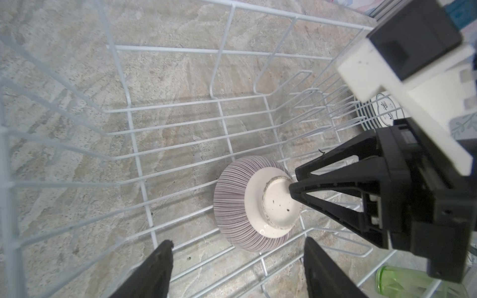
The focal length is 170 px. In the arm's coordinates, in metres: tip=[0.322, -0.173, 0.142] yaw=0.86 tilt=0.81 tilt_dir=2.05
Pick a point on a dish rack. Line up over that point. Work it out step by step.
Dish rack: at (315, 111)
Going straight down, the gripper lands at: (194, 224)
Error right in the image ≈ 0.234 m
Error up in the image ≈ 0.194 m
Image right, in the arm's axes = (cos(yaw), sin(yaw)) = (cos(0.86), sin(0.86)) = (0.652, 0.758)
Image up, in the arm's axes = (-sin(yaw), cos(yaw)) = (-0.758, 0.652)
Move = error right × image right + error up × image up = 0.234 × (0.652, 0.758) + 0.194 × (-0.758, 0.652) = (0.006, 0.304) m
Goal = tip + move = (0.322, -0.173) + (0.006, 0.304) = (0.328, 0.131) m
Length of the move = √(0.006² + 0.304²) = 0.304 m
Already lined up (within 0.02 m)? 0.304 ≥ 0.02, so no
